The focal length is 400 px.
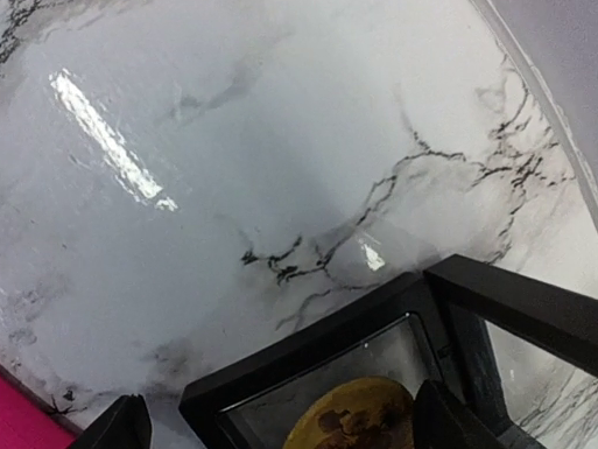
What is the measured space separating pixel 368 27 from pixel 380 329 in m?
0.076

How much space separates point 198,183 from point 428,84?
0.064 meters

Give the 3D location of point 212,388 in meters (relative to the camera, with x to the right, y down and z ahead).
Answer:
(-0.021, 0.041, 0.093)

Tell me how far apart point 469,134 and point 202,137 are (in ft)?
0.231

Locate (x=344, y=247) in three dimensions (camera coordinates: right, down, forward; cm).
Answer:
(1.1, 0.6, 10.0)

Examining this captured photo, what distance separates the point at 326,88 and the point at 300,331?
61mm

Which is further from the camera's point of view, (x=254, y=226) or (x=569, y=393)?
(x=569, y=393)

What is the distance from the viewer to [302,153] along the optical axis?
0.094 m

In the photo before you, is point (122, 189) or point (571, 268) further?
point (571, 268)

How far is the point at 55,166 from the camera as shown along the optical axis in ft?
0.274

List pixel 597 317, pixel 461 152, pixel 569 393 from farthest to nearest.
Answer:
pixel 569 393
pixel 461 152
pixel 597 317

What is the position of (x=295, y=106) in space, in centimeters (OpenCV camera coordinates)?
(-0.1, -2.8, 9.2)

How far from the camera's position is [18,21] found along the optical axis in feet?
0.247

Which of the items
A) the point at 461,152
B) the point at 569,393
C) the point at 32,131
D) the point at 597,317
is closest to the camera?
the point at 597,317

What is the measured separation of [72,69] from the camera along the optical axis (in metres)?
0.081

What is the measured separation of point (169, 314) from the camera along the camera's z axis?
0.094m

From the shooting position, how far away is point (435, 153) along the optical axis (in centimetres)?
10.1

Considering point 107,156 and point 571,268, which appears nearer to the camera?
point 107,156

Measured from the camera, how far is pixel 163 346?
0.095 meters

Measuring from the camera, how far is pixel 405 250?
0.337 ft

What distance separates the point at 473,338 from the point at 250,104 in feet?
0.272

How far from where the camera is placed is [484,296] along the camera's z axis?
0.255ft

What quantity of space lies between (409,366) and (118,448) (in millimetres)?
80
